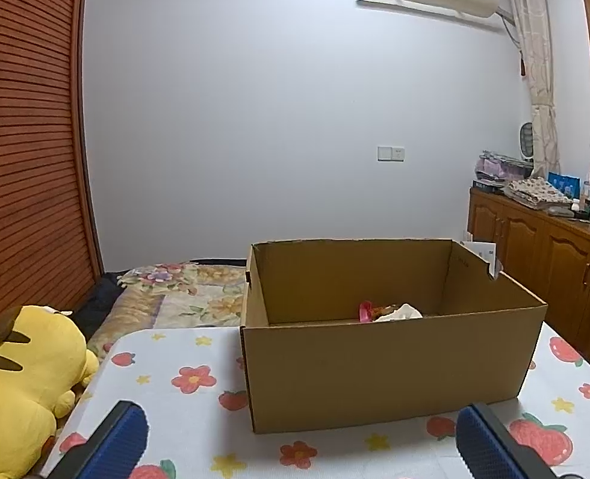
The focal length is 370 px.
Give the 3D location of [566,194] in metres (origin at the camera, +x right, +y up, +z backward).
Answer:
(1.504, 0.318, -1.663)

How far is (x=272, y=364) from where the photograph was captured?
296 mm

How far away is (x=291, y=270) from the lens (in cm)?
51.8

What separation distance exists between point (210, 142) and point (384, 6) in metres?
1.376

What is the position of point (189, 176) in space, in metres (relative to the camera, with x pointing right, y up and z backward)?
(-0.628, 0.393, -2.142)

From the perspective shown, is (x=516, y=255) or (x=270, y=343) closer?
(x=270, y=343)

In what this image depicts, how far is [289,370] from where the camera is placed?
0.299 m

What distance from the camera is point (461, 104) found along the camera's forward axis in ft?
7.022

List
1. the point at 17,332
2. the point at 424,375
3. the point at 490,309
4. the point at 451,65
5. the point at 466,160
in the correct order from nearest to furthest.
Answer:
the point at 424,375, the point at 490,309, the point at 17,332, the point at 451,65, the point at 466,160

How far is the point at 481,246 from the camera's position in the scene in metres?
2.084

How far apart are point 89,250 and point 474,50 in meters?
2.471

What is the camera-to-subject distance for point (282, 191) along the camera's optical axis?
222.5cm

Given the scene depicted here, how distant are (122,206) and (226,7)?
1.371m

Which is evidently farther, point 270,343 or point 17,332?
point 17,332

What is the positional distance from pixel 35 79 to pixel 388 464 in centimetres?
118.9

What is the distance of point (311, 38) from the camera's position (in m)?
1.970

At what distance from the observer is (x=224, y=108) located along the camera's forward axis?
2049 mm

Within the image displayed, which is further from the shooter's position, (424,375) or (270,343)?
(424,375)

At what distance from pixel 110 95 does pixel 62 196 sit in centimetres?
125.8

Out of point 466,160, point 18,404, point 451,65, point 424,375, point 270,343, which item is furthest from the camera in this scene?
point 466,160

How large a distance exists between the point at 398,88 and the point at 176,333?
6.800ft

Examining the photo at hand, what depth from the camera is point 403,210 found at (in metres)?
2.324

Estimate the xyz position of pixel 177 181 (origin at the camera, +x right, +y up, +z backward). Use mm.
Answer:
(-700, 364, -2141)
